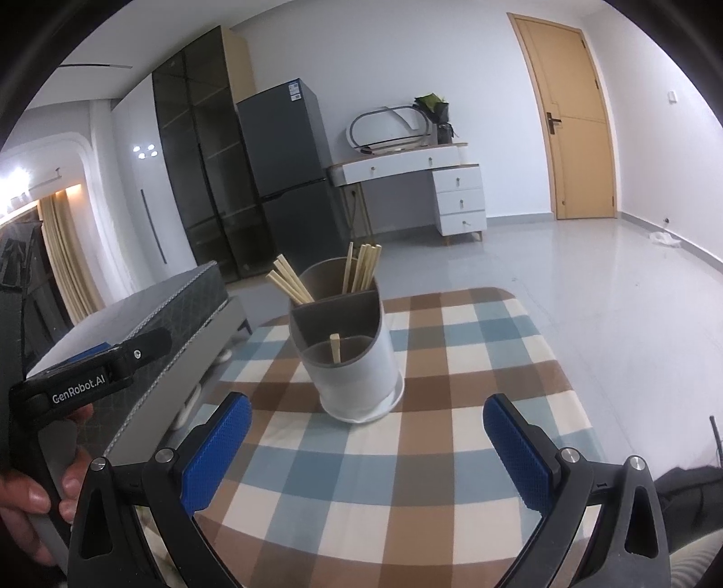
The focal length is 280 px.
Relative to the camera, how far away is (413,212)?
87.65 inches

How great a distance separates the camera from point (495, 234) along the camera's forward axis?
1986 mm

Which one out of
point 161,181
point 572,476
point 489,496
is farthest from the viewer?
point 161,181

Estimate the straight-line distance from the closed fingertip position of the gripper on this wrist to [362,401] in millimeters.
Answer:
192

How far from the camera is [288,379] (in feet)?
1.448

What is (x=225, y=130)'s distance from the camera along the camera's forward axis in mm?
1519

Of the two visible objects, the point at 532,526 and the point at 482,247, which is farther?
the point at 482,247

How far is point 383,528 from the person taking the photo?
0.206 m

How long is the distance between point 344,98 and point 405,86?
0.503m

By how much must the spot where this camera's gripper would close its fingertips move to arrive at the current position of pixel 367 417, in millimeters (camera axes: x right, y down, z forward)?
(-3, 88, 192)

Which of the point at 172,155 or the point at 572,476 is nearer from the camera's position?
the point at 572,476

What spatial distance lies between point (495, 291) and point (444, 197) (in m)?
1.405

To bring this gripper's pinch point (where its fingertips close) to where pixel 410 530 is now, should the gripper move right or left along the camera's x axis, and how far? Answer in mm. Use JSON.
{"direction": "right", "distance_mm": 38}

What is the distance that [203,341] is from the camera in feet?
3.119

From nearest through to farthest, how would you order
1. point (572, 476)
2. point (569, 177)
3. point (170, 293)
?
1. point (572, 476)
2. point (170, 293)
3. point (569, 177)

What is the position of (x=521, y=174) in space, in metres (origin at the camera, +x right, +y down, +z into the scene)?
(1.343, -1.227, 1.949)

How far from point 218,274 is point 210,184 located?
3.760 feet

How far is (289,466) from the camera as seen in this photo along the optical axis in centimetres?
29.0

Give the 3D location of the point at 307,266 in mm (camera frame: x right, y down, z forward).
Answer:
(-440, -347, 1956)

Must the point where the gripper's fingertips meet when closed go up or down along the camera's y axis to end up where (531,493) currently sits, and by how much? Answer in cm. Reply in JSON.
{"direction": "down", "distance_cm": 1.9}

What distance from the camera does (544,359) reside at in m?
0.342

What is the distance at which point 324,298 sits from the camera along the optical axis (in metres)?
0.349

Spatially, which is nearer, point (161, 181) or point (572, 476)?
point (572, 476)

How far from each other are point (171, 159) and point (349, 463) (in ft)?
8.336

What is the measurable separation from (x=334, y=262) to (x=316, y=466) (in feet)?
0.812

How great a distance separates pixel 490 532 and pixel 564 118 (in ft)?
9.668

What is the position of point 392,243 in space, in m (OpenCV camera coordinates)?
(0.200, -0.585, 2.232)
